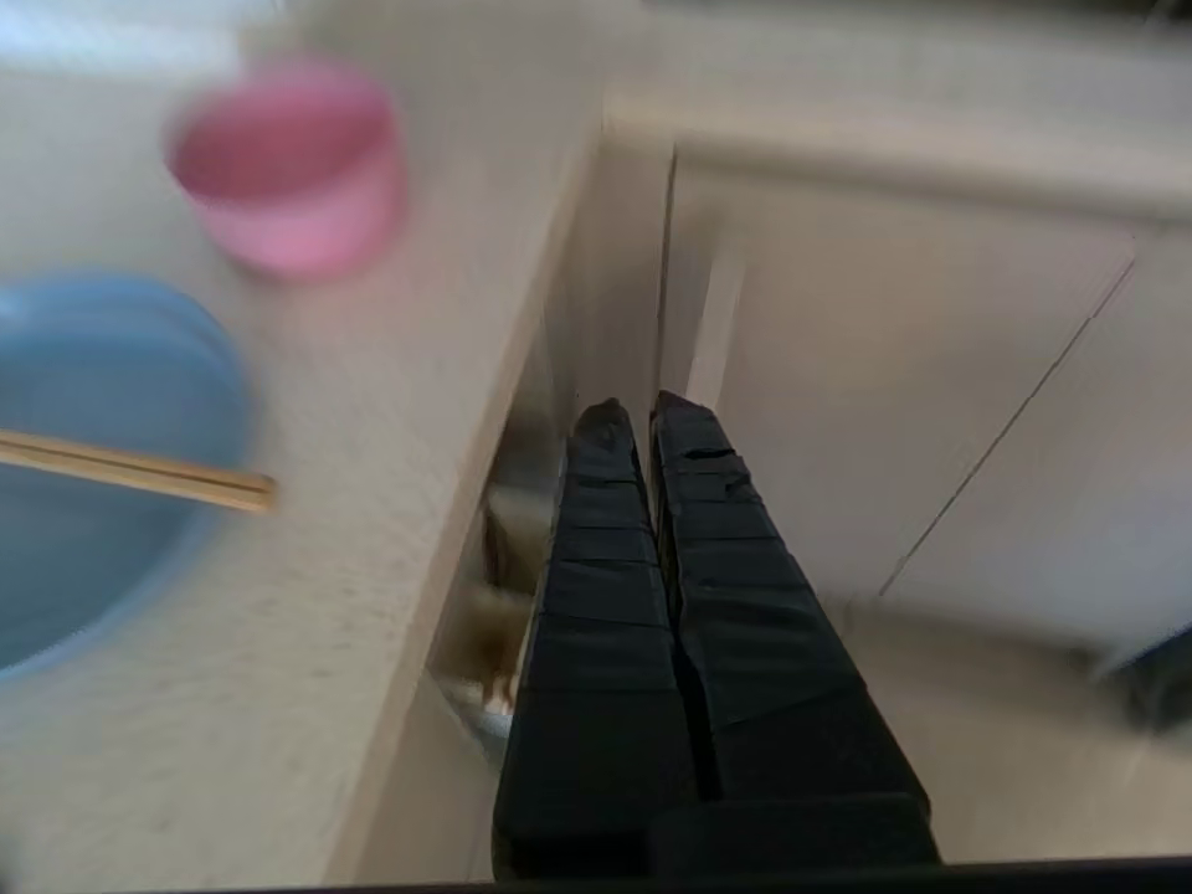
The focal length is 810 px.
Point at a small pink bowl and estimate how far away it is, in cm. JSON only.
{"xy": [288, 169], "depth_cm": 45.4}
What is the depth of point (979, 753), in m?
1.025
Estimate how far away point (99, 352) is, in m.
0.410
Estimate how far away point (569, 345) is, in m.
0.689
